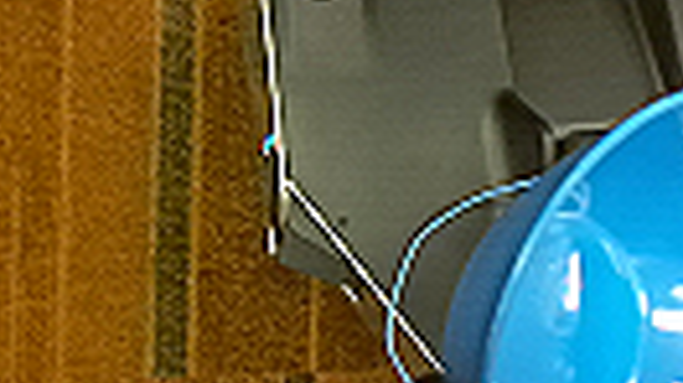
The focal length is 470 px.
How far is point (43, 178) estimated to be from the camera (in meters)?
0.673

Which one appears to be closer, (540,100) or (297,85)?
(297,85)

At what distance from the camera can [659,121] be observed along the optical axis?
0.142 m

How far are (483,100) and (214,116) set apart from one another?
419 millimetres

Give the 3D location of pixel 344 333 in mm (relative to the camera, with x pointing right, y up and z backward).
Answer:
(5, -223, -733)

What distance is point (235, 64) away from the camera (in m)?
0.706

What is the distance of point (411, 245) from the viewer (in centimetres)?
39.8

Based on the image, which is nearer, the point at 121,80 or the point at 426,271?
the point at 426,271

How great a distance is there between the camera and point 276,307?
0.718 m

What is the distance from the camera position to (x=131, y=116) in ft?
2.257

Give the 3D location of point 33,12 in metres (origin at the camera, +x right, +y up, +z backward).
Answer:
(-0.427, 0.248, -0.671)

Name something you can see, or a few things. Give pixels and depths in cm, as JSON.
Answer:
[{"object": "wood floor", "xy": [54, 209], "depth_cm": 67.5}, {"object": "bright blue bowl", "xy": [659, 271], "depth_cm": 17.9}]

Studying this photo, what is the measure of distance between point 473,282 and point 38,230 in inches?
27.62

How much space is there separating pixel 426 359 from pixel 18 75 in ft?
2.174

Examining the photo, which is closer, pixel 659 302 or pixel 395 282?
pixel 659 302

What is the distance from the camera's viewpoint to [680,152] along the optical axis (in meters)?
0.151

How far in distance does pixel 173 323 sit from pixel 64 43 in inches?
16.77

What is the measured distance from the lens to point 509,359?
0.170 meters
